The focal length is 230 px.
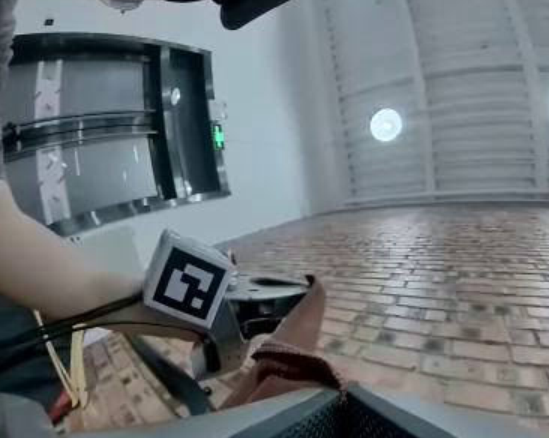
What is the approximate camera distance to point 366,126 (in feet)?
14.154

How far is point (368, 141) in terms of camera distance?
433.2cm

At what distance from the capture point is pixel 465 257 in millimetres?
770

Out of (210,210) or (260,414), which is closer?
(260,414)

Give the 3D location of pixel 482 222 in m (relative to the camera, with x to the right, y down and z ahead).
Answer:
(1.618, -0.052, 1.324)

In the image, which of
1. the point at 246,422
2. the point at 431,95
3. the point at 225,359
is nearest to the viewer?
the point at 246,422

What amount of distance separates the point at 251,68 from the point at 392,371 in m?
4.410

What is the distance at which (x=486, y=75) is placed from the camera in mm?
2648

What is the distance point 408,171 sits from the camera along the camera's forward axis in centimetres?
384.8

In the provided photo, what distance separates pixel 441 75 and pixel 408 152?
1.602 meters

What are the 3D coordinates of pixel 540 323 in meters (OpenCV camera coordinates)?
(0.623, 0.224, 0.257)

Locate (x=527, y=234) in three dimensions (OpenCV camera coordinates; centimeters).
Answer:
(149.8, 0.7, 83.2)

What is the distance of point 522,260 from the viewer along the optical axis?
575 millimetres

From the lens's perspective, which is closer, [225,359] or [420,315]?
[225,359]

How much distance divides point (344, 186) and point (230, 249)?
10.564 ft

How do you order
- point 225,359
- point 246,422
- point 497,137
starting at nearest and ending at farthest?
point 246,422
point 225,359
point 497,137

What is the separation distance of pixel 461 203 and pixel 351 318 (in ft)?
10.966

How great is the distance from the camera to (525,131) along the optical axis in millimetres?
2308

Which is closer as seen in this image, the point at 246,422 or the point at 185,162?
the point at 246,422

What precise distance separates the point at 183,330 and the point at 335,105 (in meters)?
5.258

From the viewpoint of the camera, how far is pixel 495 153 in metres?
2.739

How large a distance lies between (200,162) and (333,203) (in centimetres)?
272.8

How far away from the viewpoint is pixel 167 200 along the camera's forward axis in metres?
2.787
